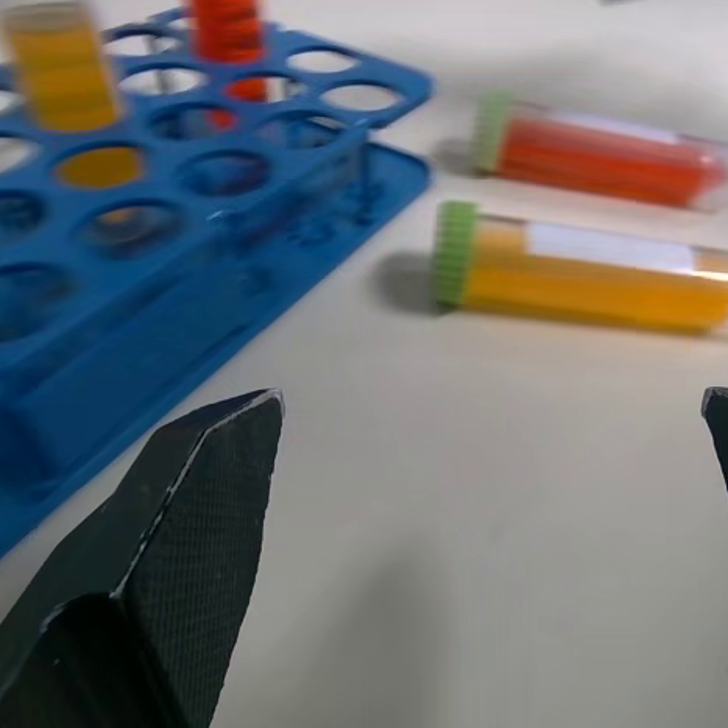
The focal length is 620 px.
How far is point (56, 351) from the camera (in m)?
0.137
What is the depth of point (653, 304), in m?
0.209
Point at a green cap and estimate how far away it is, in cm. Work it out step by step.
Pixel: (459, 217)
Edge pixels: (445, 303), (461, 201)
Span in pixels = √((461 − 445)² + (303 − 201)²) = 103 px
Real span ≈ 3.4 cm
Depth = focal length × real span / span in pixels = 620 × 3.4 / 103 = 20.5 cm
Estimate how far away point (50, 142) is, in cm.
19.1
